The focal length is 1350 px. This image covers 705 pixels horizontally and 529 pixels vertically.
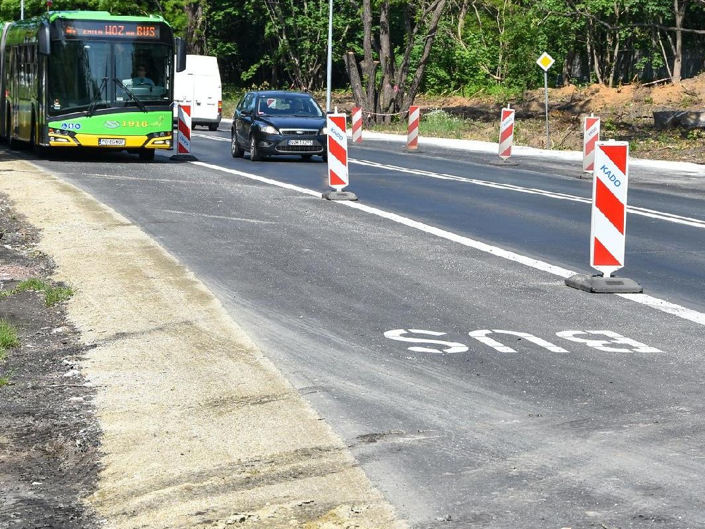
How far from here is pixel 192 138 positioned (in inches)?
1675

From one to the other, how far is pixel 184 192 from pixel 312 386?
44.8 ft

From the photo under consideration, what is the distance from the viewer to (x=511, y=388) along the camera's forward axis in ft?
24.7

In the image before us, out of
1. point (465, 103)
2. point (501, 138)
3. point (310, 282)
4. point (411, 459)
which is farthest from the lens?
point (465, 103)

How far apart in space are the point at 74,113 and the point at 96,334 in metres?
19.7

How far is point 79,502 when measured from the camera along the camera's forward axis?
5513mm

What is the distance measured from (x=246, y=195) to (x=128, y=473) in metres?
14.8

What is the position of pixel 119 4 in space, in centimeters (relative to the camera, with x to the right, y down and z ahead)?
(-1165, -1297, 6791)

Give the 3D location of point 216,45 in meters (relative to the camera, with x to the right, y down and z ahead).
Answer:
(-7.93, -12.81, 79.19)

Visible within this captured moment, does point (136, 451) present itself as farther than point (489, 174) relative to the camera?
No

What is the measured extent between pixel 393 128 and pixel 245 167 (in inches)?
994

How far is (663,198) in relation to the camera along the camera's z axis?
22.2 meters

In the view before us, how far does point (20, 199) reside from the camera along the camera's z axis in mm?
19075

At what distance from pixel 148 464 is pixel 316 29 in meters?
64.7

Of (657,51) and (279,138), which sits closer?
(279,138)

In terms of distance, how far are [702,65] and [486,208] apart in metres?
51.1

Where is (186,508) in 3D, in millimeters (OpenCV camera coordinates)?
(-651, 960, 5355)

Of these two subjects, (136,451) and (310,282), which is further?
(310,282)

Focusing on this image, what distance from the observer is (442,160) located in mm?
33136

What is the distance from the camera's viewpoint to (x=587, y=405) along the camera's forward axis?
23.4 ft

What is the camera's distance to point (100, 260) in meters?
12.6

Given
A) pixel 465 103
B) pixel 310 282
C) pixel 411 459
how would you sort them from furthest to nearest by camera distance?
pixel 465 103, pixel 310 282, pixel 411 459

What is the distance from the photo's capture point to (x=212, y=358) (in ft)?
27.0
